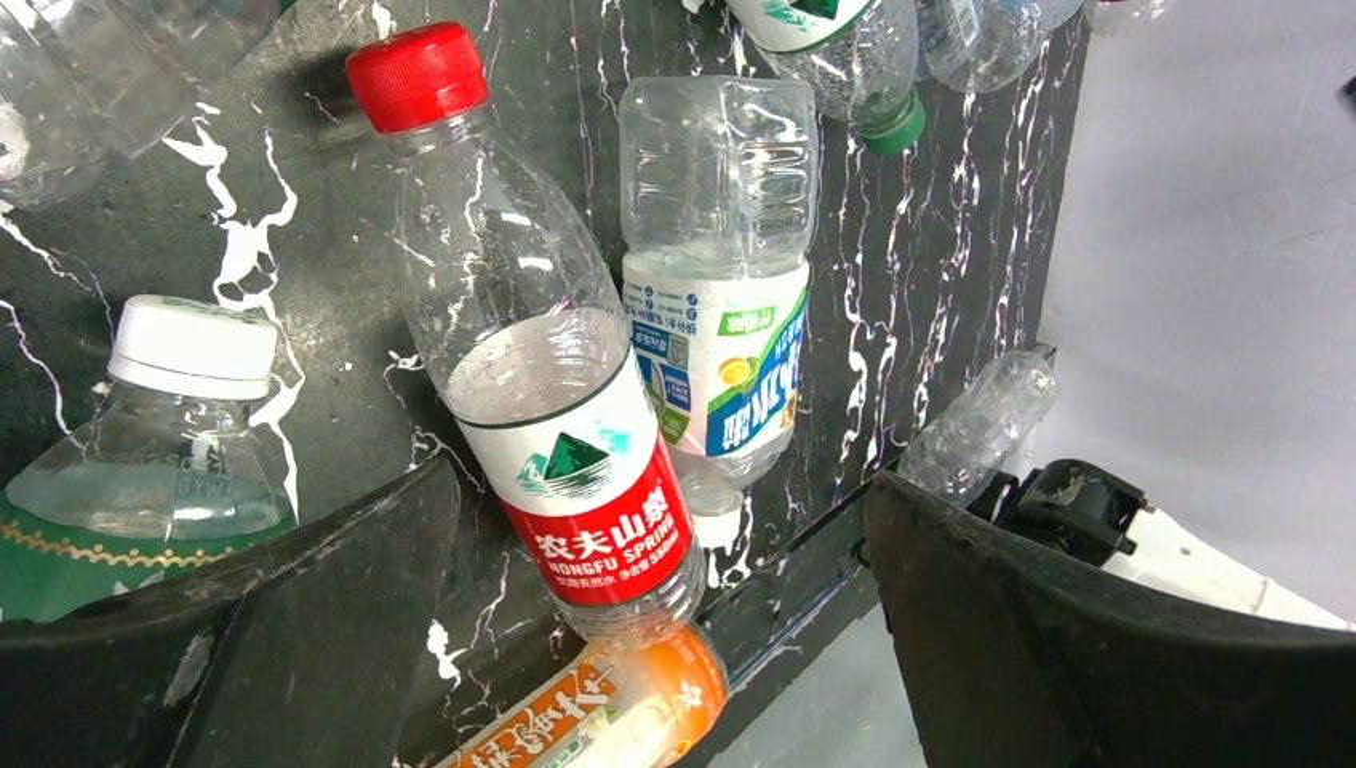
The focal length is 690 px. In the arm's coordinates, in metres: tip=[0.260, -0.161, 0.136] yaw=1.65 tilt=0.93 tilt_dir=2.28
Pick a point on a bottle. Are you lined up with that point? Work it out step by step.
Bottle: pixel (520, 328)
Spot straight below the gripper: (469, 392)
Error right in the picture ≈ 0.011 m
Error up in the picture ≈ 0.018 m
Picture right, in the arm's axes = (cos(yaw), sin(yaw)) = (cos(1.65), sin(1.65)) = (-0.079, 0.997)
Picture up, in the arm's axes = (-sin(yaw), cos(yaw)) = (-0.997, -0.079)
Move = error right · picture right + error up · picture up = 0.011 · (-0.079, 0.997) + 0.018 · (-0.997, -0.079) = (-0.019, 0.010) m
Target = tip + move = (0.260, -0.161) + (-0.019, 0.010) = (0.241, -0.151) m
Distance to move = √((-0.019)² + 0.010²) = 0.021 m
Lined up (within 0.02 m)? 0.021 ≥ 0.02, so no
